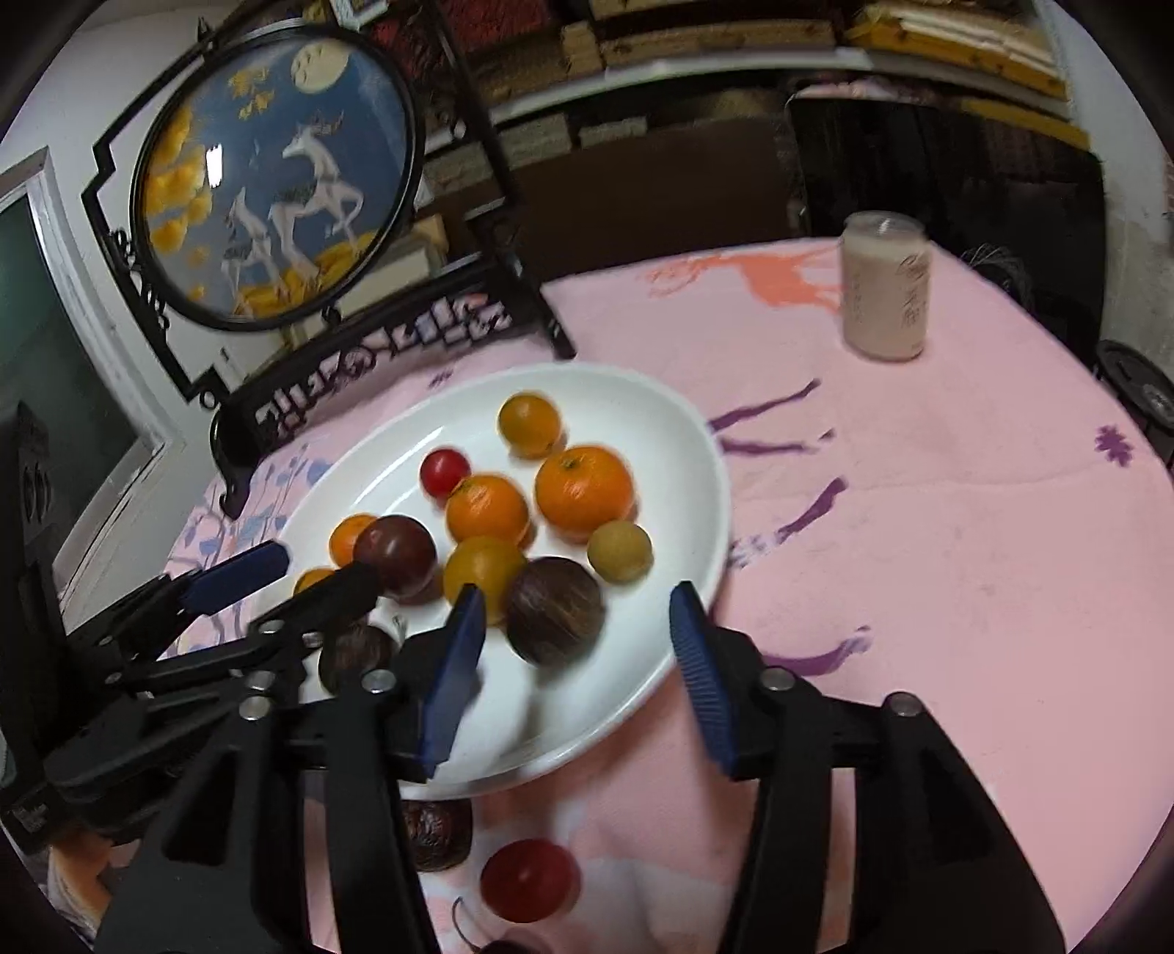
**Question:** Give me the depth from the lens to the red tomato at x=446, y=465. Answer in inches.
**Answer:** 9.5

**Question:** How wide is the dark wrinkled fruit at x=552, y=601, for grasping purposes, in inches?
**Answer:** 1.5

